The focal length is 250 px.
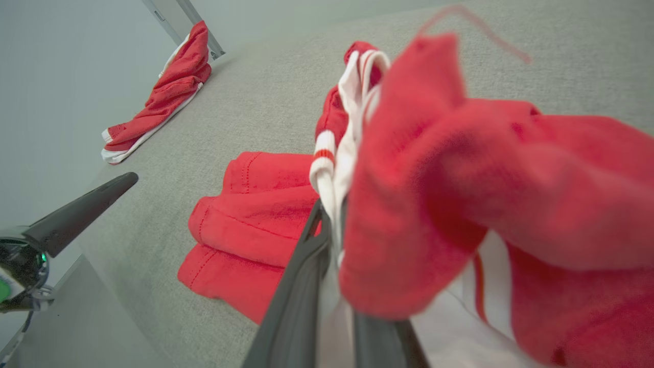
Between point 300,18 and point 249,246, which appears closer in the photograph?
point 249,246

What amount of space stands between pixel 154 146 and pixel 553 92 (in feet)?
1.447

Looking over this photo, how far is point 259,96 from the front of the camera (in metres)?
0.306

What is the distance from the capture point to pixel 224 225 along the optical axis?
0.569 feet

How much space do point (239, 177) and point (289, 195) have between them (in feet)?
0.157

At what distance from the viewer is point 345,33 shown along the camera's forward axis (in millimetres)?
333

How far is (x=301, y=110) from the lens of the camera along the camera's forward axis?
0.252 meters

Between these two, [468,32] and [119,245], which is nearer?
[468,32]

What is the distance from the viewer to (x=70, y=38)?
25.60 inches

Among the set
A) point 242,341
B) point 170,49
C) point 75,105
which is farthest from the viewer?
point 170,49

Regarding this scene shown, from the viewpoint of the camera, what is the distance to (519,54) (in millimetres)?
184

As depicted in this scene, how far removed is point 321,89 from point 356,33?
0.389ft

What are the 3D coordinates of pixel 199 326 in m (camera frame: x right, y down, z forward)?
(-0.089, 0.101, 0.173)

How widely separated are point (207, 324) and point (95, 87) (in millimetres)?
906

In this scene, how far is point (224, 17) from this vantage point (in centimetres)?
85.5

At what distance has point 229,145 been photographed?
0.270m

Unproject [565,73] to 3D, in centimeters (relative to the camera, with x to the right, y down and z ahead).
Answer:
(15.7, -7.1, 15.9)

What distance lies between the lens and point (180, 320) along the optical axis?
184 mm

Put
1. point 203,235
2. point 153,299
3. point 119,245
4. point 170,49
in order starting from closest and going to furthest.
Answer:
point 203,235, point 153,299, point 119,245, point 170,49

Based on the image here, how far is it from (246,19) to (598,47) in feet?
2.991

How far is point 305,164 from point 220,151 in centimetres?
14.3

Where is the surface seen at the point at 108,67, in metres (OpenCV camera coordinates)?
(-0.663, -0.348, 0.737)

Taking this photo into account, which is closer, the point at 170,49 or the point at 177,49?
the point at 177,49
